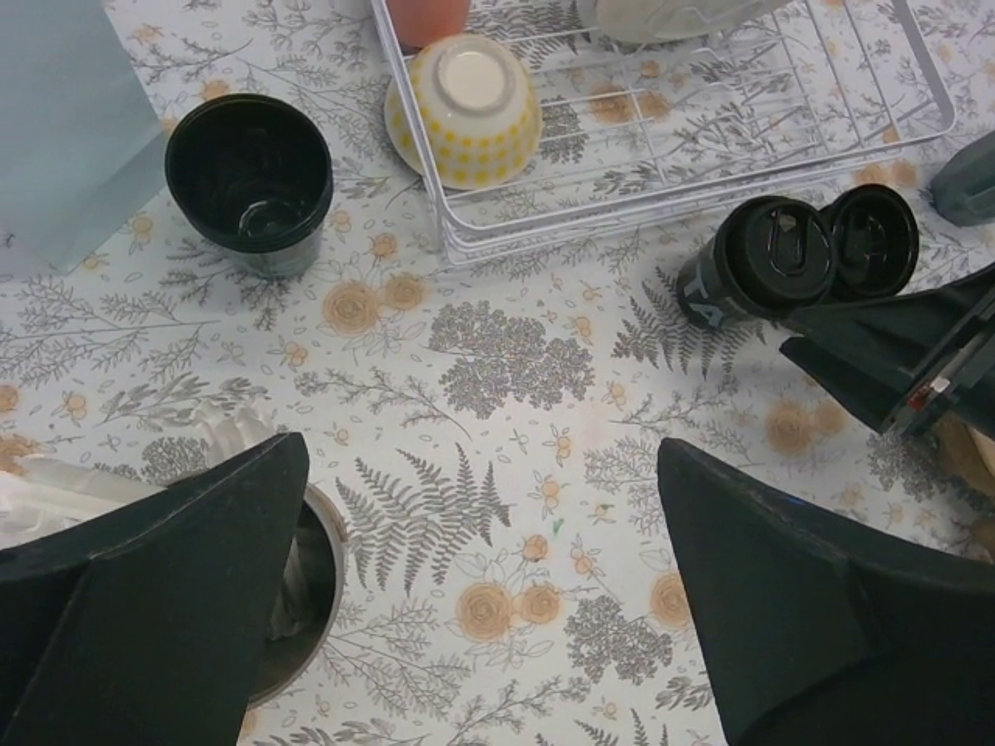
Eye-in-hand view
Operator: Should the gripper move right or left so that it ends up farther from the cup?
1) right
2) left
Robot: 1)
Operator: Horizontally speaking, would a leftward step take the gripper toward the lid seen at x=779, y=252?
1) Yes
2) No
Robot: 2)
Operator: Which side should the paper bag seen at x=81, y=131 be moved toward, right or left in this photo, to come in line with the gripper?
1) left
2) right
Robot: 2)
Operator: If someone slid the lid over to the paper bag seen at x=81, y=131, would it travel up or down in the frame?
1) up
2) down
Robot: 1)
